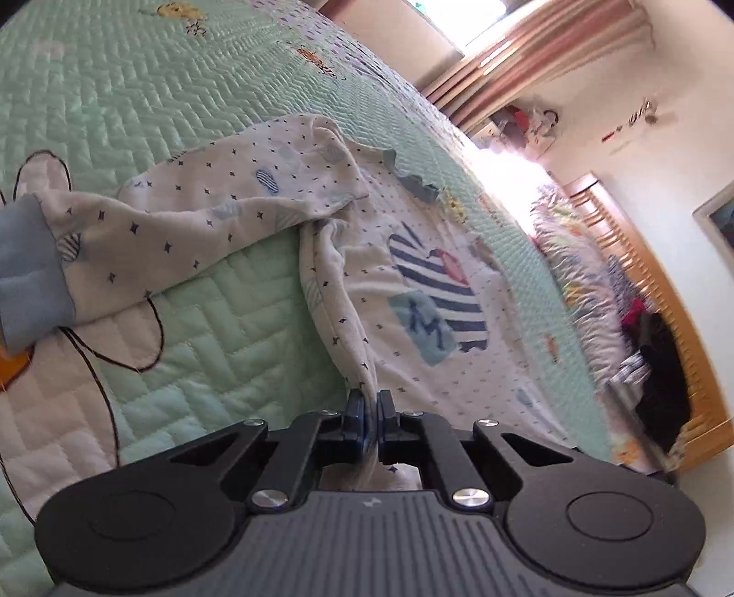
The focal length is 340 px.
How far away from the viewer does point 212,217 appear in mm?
162

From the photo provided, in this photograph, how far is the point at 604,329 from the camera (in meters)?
0.93

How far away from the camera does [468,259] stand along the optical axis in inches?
18.95

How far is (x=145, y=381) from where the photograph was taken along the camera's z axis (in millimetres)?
118

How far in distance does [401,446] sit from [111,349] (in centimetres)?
12.0

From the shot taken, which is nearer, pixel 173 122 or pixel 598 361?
pixel 173 122

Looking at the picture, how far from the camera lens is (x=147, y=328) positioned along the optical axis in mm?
129

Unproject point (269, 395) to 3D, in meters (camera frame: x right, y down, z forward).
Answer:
(-0.049, 0.037, 0.158)

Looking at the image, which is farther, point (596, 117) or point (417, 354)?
point (596, 117)

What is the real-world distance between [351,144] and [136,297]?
1.113 ft

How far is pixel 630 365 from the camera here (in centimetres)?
79.3

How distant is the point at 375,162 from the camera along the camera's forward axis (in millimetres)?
411

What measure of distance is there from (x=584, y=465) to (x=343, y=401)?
0.14 metres

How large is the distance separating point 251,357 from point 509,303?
41.7 centimetres

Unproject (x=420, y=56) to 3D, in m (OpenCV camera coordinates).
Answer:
(0.351, -1.846, 1.888)

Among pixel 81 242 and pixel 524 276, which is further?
pixel 524 276

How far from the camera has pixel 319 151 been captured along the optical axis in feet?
0.97

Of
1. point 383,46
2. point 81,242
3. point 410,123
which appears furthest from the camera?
point 383,46

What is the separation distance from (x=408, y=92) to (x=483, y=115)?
132.8 centimetres

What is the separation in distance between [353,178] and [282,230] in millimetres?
107

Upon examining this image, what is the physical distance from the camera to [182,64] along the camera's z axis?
233 mm

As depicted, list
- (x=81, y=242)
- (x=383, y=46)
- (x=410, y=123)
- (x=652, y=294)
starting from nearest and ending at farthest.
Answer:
(x=81, y=242) → (x=410, y=123) → (x=652, y=294) → (x=383, y=46)

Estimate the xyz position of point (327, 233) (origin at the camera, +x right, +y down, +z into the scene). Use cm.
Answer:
(-3.0, -5.8, 23.1)
